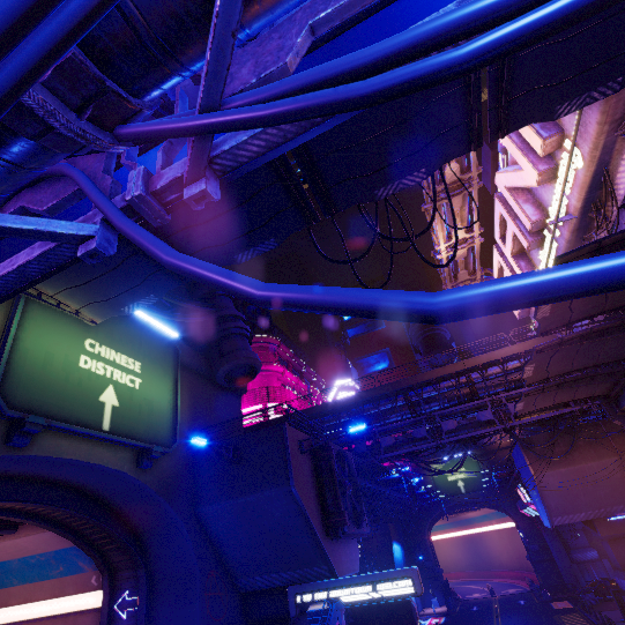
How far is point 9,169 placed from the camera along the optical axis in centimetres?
288

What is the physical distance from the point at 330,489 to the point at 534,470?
20.4 m

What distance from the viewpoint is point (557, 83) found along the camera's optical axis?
8.36 metres

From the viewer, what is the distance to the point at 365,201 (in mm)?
9892

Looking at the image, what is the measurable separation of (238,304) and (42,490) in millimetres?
14120

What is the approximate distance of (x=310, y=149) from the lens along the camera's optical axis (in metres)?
8.44

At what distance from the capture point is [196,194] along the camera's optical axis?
2723 mm

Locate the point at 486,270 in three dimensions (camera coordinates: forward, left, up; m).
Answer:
(31.24, -14.17, 3.34)

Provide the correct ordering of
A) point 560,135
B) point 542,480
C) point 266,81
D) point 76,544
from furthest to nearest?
point 542,480 > point 76,544 > point 560,135 > point 266,81

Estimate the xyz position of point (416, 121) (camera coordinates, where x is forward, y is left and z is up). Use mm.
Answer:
(8406, -2259, 4179)

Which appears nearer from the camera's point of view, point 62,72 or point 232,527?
point 62,72

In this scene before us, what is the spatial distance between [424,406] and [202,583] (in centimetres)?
2140

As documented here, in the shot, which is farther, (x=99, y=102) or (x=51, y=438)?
(x=51, y=438)

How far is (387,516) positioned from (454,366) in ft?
66.9

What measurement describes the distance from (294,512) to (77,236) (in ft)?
50.7

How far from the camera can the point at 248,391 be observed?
48188 millimetres

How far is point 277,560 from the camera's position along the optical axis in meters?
16.2

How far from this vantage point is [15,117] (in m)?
2.44

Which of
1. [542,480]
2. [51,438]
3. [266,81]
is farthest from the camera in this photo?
[542,480]

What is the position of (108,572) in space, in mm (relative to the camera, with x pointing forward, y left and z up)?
(16093, 9391, -11928)

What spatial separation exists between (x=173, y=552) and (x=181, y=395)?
687 centimetres

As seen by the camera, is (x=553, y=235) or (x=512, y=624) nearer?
(x=553, y=235)

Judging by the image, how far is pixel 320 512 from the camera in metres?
16.5
